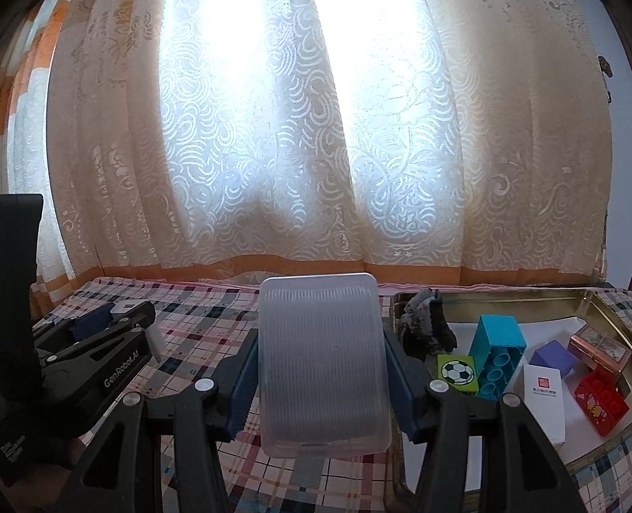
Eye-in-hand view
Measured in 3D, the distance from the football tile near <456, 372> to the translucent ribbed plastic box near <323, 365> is 12.7 centimeters.
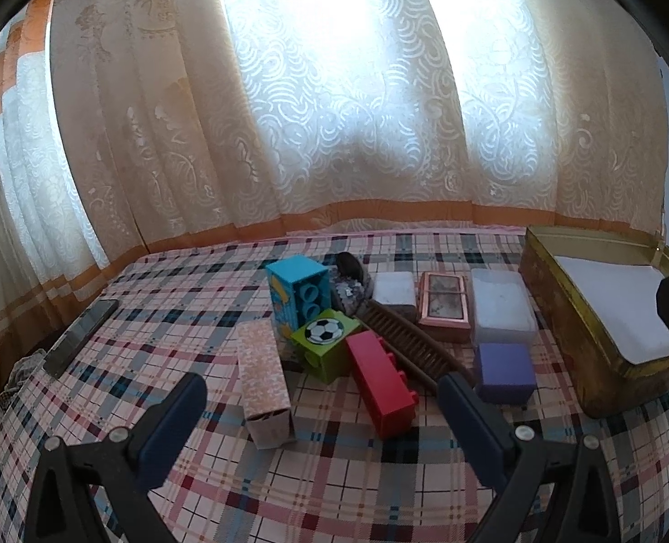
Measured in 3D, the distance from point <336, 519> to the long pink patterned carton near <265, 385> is 8.5 centimeters.
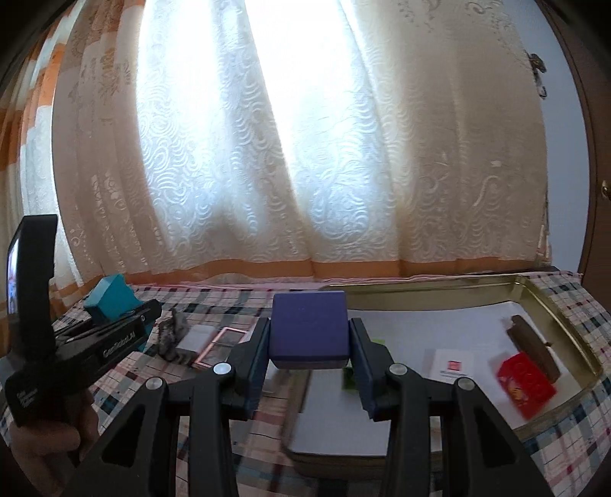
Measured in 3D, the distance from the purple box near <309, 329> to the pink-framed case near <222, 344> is 18.0 centimeters.
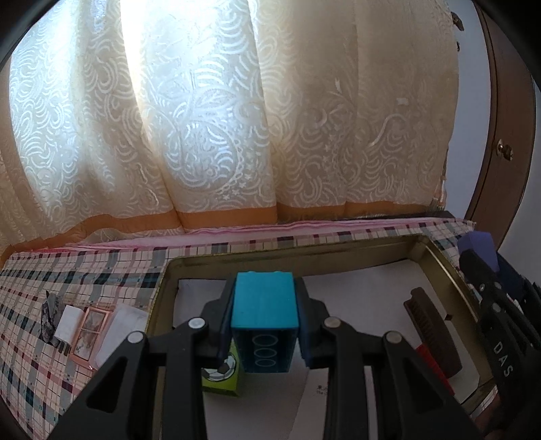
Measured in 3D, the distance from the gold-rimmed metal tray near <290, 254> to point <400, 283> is 13.7 centimeters.
